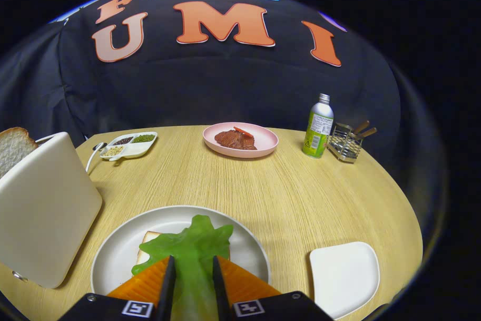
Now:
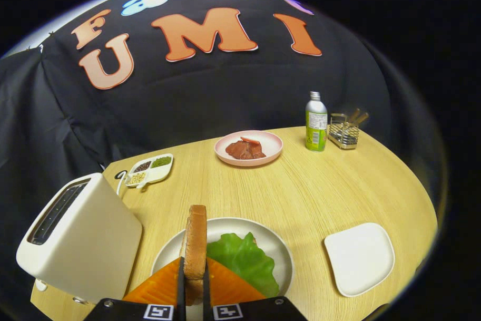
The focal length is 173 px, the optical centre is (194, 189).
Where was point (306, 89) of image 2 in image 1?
[315, 93]
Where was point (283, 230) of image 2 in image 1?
[262, 233]
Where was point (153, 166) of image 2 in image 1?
[133, 141]
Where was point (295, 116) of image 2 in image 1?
[296, 120]
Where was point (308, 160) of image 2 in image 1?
[302, 164]
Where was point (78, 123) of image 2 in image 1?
[73, 92]
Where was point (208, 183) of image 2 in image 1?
[187, 168]
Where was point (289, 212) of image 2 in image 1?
[272, 213]
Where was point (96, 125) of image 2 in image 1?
[90, 96]
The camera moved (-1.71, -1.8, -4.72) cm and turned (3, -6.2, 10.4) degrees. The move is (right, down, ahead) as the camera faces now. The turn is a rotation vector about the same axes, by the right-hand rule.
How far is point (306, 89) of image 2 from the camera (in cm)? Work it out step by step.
Same point in image 1: (315, 93)
Lens distortion: too large to triangulate
Depth by eye ≈ 49.3 cm
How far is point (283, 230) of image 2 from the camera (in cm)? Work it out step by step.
Same point in image 1: (262, 233)
Lens distortion: too large to triangulate
Depth by eye ≈ 26.0 cm
